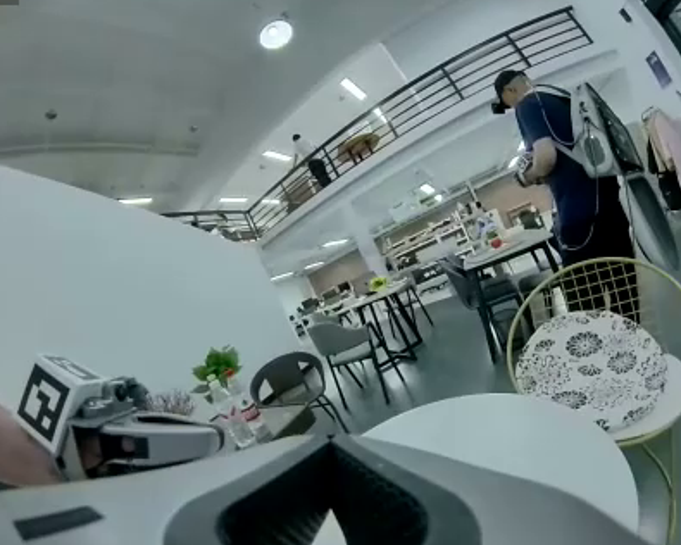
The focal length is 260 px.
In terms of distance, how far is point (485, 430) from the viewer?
1.115 ft

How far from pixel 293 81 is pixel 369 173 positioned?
2367 mm

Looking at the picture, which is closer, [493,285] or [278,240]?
[493,285]

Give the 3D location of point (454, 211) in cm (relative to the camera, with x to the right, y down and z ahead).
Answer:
(199.4, -111.3, 441.3)

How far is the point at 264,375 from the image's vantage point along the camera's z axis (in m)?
1.86

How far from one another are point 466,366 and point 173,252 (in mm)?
3203

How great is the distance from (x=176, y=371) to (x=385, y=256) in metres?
3.65

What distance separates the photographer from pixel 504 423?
0.33 m

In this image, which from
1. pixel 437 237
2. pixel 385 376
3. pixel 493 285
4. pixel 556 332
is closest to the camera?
pixel 556 332

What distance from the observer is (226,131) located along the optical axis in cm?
506.9

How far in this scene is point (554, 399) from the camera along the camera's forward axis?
49.4cm

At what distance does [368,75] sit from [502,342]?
5187mm

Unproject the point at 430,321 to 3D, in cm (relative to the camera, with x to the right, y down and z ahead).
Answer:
(120.0, 63.7, 332.1)

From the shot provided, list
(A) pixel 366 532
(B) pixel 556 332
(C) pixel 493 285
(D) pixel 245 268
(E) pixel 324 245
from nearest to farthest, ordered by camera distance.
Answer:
(A) pixel 366 532 → (B) pixel 556 332 → (C) pixel 493 285 → (D) pixel 245 268 → (E) pixel 324 245

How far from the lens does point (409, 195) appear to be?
4668 millimetres

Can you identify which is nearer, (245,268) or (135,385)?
(135,385)

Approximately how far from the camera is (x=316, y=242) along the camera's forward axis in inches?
209.66

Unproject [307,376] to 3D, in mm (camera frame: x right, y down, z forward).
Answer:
(-261, 821, 1932)

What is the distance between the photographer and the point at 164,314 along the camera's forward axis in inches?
88.46

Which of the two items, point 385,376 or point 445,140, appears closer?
point 385,376

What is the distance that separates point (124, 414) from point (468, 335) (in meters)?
2.72

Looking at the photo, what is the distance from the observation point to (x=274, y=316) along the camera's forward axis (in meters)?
3.66

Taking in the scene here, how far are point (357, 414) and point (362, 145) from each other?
15.179 ft
